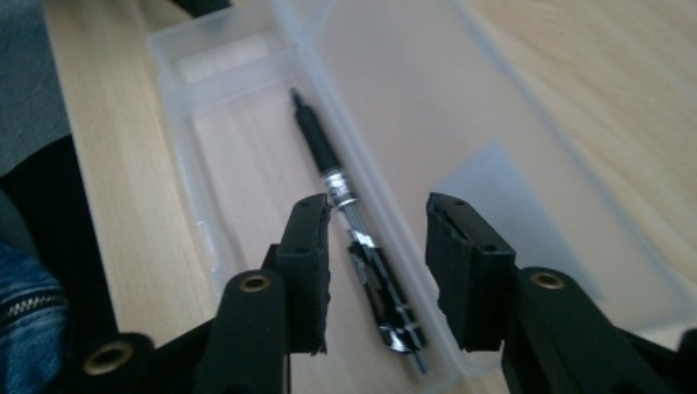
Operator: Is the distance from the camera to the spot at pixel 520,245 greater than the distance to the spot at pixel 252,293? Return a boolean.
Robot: true
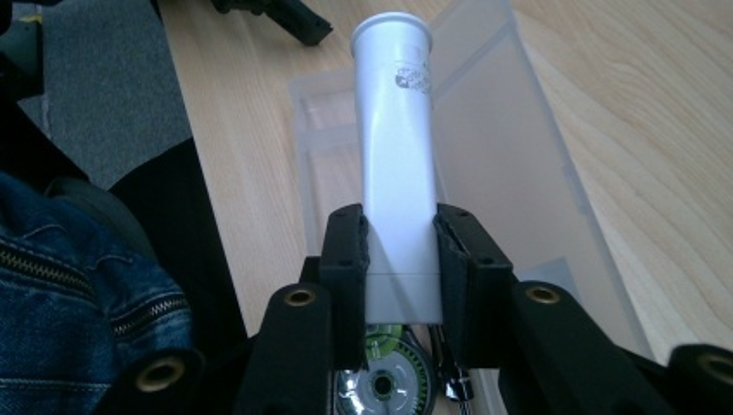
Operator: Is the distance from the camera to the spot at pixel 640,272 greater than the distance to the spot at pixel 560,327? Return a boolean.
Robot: true
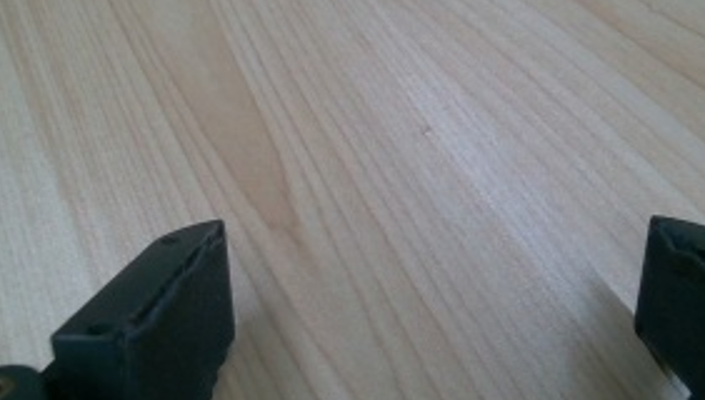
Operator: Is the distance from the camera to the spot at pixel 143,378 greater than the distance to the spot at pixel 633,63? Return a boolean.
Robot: false
